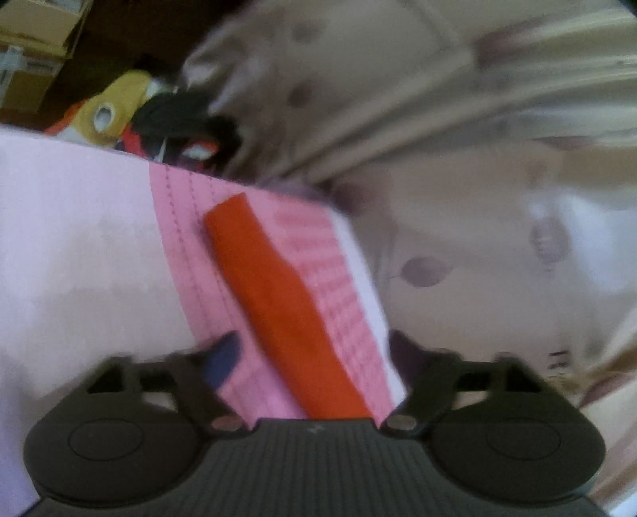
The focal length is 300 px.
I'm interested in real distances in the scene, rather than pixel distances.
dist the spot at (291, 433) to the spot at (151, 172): 13.5 centimetres
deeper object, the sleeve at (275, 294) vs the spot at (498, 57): the spot at (498, 57)
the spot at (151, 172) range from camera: 12.6 centimetres
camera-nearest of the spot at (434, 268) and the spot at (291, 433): the spot at (291, 433)
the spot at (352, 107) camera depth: 38.2 centimetres
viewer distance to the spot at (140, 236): 11.3 centimetres
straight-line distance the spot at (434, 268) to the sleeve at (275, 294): 33.0 centimetres
